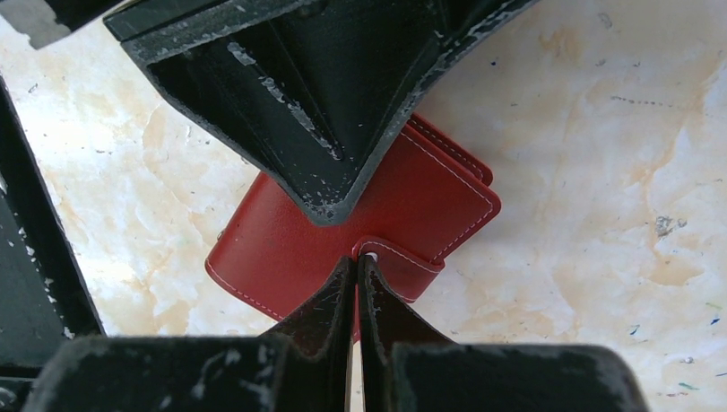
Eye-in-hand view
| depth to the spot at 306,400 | 44 millimeters |
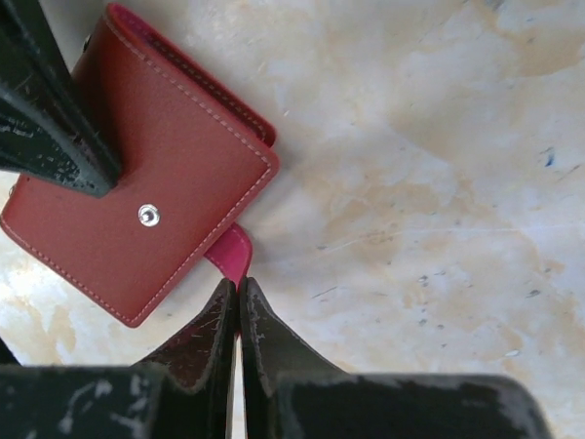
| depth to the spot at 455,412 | 33 millimeters |
